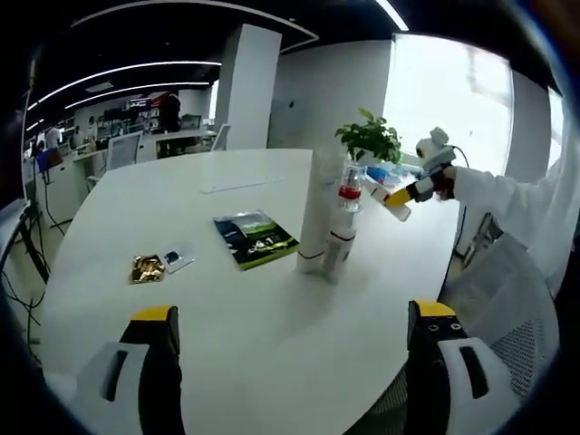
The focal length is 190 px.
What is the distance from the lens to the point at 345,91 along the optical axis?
241.6 cm

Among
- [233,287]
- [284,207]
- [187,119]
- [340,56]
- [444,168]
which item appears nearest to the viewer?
[233,287]

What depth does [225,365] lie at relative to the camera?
14.7cm

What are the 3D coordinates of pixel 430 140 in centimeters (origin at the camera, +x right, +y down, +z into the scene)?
(26.6, -15.1, 28.2)

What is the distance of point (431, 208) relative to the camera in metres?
0.669

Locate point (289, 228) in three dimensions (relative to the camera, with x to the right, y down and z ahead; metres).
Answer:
(-0.008, 0.023, 0.399)

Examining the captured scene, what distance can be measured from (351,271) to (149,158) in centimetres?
240.0

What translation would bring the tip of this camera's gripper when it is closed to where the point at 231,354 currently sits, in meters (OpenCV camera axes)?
(-0.064, 0.097, 0.036)

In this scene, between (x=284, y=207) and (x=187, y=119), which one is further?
(x=187, y=119)

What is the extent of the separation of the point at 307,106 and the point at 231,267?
11.274 feet

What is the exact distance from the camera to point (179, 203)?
432 millimetres

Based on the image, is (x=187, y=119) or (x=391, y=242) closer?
(x=391, y=242)

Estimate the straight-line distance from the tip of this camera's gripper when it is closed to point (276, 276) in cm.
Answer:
15.8

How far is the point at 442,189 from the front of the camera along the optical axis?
28.2 cm

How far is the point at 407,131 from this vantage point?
200.0 cm

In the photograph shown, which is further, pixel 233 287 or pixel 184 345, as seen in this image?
pixel 233 287

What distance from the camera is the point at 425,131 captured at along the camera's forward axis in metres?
1.812

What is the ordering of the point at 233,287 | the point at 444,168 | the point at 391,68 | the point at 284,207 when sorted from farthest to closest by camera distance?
the point at 391,68, the point at 284,207, the point at 444,168, the point at 233,287

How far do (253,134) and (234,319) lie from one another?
3.182 meters

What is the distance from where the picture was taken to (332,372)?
0.153m

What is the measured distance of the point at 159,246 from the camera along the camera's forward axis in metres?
0.286

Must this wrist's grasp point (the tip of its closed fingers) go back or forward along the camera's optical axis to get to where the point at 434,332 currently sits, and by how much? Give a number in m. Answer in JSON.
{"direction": "back", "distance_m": 0.065}

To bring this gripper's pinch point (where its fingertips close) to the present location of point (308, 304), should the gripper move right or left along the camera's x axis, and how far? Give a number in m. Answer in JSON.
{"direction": "right", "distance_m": 0.023}

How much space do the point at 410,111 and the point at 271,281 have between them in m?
2.669

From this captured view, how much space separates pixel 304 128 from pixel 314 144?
0.378 m

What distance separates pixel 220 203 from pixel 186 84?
5.925 m

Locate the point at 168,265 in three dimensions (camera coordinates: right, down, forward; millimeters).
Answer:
(-200, 76, 253)
